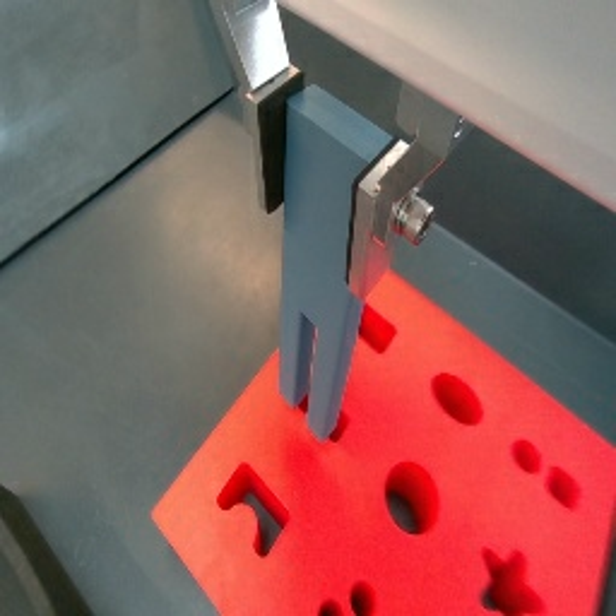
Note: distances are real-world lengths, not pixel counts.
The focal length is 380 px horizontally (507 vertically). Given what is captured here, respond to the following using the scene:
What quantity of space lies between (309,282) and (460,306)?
26.5 centimetres

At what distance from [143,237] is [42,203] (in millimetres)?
106

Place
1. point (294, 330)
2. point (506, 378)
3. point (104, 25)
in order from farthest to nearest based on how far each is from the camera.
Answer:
point (104, 25) → point (506, 378) → point (294, 330)

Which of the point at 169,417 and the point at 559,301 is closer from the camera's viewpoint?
the point at 169,417

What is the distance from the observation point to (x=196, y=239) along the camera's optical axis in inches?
15.70

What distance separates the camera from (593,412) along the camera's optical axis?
33.0 centimetres

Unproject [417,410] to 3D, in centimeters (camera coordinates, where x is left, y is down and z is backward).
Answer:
(-8.3, 5.5, -26.9)

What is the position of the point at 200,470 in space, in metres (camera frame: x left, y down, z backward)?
(0.065, 0.079, -0.242)

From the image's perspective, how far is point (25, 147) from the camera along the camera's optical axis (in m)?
0.379

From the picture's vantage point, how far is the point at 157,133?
0.462 m

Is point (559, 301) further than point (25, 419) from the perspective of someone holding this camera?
Yes

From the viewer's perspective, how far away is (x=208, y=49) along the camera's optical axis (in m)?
0.502

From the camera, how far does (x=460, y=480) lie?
24.7 centimetres

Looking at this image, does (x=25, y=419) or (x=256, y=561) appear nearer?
(x=256, y=561)

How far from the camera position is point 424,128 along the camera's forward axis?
0.339 ft

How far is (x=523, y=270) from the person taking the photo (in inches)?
15.33

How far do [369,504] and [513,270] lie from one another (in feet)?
0.886

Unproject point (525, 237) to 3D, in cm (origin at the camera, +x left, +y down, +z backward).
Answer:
(-22.5, -5.3, -37.3)

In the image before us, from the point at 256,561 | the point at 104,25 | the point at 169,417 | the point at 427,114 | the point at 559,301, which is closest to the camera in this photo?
the point at 427,114

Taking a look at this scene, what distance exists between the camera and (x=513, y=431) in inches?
10.41

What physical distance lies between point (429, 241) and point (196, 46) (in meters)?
0.355

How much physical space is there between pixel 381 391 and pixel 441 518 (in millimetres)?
73

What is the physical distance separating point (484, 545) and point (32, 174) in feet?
1.542
